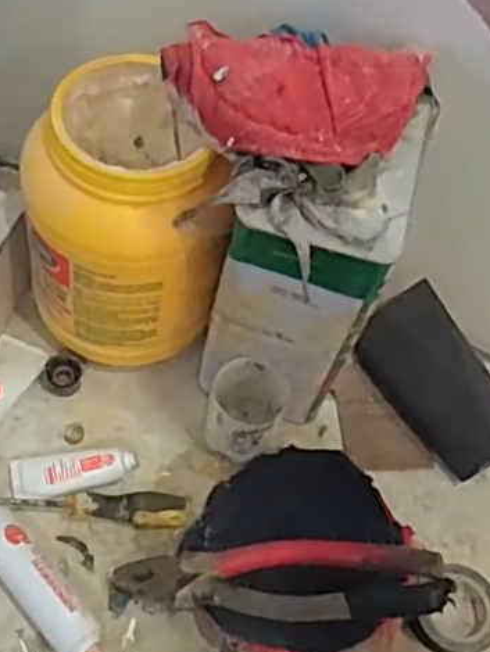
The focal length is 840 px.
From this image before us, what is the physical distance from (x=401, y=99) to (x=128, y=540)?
374 millimetres

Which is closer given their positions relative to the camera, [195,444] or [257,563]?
[257,563]

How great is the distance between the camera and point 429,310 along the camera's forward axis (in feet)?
2.379

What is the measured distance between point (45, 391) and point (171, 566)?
0.192m

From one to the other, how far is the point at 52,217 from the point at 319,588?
1.020ft

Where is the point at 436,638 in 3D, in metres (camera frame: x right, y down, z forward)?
(0.138, 0.230, 0.627)

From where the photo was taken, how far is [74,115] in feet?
2.048

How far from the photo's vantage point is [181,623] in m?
0.613

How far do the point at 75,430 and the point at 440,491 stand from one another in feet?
0.992

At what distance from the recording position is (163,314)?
641mm

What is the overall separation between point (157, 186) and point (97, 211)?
0.045m

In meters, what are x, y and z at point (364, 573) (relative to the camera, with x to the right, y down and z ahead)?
(0.077, 0.163, 0.557)

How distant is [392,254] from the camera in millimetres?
536

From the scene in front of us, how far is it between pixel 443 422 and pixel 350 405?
78 mm

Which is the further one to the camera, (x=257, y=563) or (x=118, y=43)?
(x=118, y=43)

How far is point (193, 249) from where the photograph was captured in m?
0.590

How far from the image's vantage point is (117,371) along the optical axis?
0.711m

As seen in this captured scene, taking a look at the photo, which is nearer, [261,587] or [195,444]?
[261,587]

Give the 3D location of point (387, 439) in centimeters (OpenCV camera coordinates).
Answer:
(11.9, 9.7, 73.0)

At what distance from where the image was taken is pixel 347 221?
21.33 inches

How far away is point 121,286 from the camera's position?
60.8 centimetres
